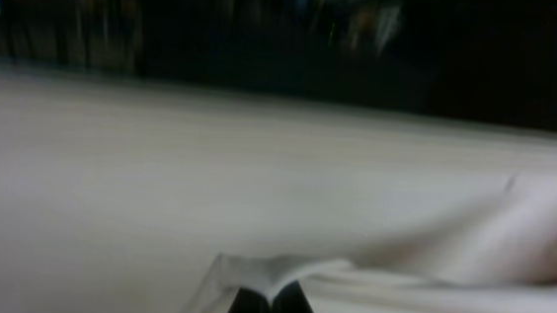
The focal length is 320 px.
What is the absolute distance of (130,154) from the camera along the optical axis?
29.8 cm

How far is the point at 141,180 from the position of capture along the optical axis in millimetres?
304

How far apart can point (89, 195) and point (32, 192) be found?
0.157 feet

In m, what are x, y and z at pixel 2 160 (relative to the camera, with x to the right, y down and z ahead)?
(-0.240, 0.003, 0.273)

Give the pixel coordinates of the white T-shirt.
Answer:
[391,301]

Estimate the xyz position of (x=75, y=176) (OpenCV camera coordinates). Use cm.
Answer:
(-18.7, 1.8, 29.0)

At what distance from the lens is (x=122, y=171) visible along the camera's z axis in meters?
0.30

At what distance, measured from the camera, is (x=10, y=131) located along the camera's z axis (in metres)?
0.27

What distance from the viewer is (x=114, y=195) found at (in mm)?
300

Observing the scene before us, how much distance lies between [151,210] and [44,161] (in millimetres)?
102

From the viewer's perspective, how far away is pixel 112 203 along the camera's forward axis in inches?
11.85

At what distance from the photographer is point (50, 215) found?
0.29 m

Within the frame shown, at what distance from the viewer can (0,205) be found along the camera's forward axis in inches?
10.99
